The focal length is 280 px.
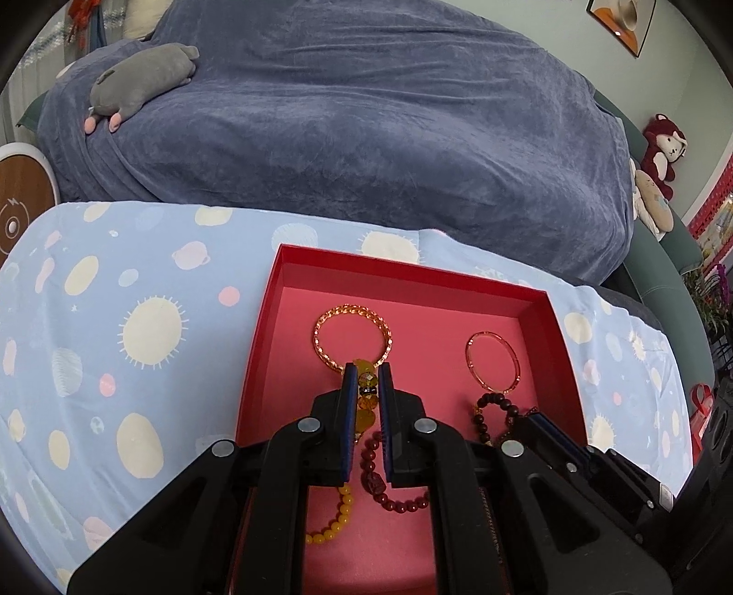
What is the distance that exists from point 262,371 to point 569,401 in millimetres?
238

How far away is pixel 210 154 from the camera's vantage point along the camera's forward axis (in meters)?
0.545

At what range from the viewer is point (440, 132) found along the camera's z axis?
641 mm

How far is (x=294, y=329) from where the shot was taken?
207 millimetres

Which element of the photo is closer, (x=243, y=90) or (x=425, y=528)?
(x=425, y=528)

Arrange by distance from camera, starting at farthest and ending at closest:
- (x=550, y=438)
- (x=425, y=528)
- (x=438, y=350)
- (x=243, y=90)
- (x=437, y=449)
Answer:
(x=243, y=90) → (x=438, y=350) → (x=425, y=528) → (x=550, y=438) → (x=437, y=449)

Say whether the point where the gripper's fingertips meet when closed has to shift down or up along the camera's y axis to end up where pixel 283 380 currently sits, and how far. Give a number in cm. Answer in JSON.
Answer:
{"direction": "down", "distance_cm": 2.3}

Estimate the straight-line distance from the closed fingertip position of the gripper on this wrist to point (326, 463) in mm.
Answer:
65

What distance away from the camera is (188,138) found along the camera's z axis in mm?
513

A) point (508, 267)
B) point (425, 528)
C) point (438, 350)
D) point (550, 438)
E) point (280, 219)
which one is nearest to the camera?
point (550, 438)

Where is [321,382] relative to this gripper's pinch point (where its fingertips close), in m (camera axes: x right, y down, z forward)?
(-0.032, 0.024, 0.059)

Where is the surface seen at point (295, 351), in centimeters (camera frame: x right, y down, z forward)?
(-5.2, 3.9, 19.8)

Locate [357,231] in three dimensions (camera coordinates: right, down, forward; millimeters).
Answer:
(-10, -68, 288)

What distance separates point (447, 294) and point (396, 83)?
33.97 inches

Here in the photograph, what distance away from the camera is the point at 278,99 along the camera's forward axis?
610 mm

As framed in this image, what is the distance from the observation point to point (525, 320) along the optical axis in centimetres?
25.2

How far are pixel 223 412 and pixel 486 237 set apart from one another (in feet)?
2.576

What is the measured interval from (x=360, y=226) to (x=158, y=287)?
21.3 cm

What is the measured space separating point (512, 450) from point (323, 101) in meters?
0.812

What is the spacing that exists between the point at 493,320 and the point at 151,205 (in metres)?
0.404

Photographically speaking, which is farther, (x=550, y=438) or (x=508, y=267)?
(x=508, y=267)

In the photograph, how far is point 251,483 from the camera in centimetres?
6.4

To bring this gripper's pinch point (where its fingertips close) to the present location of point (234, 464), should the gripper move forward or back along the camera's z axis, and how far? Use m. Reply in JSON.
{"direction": "back", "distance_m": 0.070}

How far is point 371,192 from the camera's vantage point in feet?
2.146

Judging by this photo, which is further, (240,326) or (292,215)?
(292,215)

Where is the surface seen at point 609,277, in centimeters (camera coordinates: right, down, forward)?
(102.9, -8.5, 86.6)

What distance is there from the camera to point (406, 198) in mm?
670
